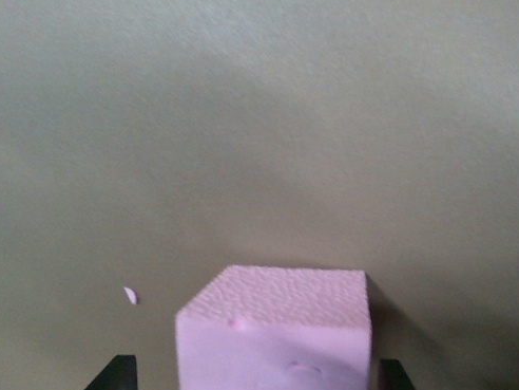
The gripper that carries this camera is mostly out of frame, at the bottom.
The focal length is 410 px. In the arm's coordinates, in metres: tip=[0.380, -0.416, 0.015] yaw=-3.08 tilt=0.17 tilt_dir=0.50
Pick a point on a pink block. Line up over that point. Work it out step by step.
Pink block: pixel (274, 340)
Going straight down, the gripper lands at: (258, 379)
Gap right in the image ≈ 0.015 m
Gap up in the image ≈ 0.037 m
Image right, in the arm's axes = (cos(yaw), sin(yaw)) = (cos(-3.08), sin(-3.08)) = (-0.998, -0.062)
Image up, in the arm's axes = (-sin(yaw), cos(yaw)) = (0.062, -0.998)
Move = gap right × image right + gap up × image up = 0.015 × (-0.998, -0.062) + 0.037 × (0.062, -0.998) = (-0.013, -0.038) m
Goal = tip + move = (0.380, -0.416) + (-0.013, -0.038) = (0.367, -0.454) m
Length of the move = √((-0.013)² + (-0.038)²) = 0.040 m
Lined up before the move (within 0.02 m)? 0.040 ≥ 0.02, so no
